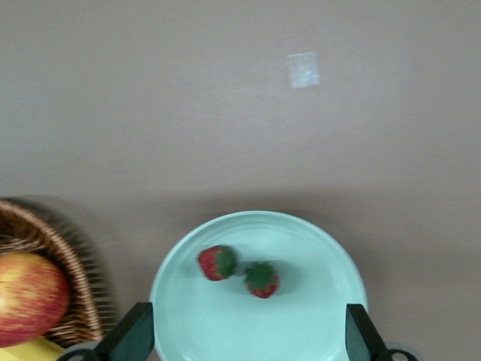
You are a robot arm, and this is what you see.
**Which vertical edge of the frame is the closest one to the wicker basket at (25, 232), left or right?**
left

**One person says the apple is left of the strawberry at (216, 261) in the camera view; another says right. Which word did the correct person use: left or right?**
left

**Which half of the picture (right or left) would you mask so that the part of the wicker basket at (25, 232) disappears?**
left

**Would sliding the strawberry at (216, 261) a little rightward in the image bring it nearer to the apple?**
no

